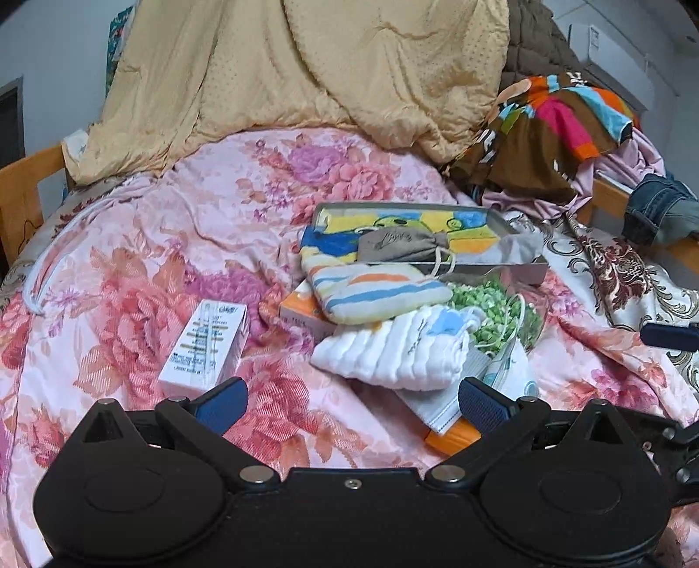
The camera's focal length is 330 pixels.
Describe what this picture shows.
A black gripper faces a bed with pink floral bedding, where a white box sits beside a pile of folded cloths, a grey bag and a shallow tray, with blankets draped behind.
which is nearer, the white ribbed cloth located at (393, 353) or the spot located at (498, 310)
the white ribbed cloth
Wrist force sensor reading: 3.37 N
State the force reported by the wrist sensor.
3.37 N
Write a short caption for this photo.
Assorted items piled on a floral bed
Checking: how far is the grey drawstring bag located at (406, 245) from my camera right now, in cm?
45.0 centimetres
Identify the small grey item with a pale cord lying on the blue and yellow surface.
It looks like a small grey drawstring bag.
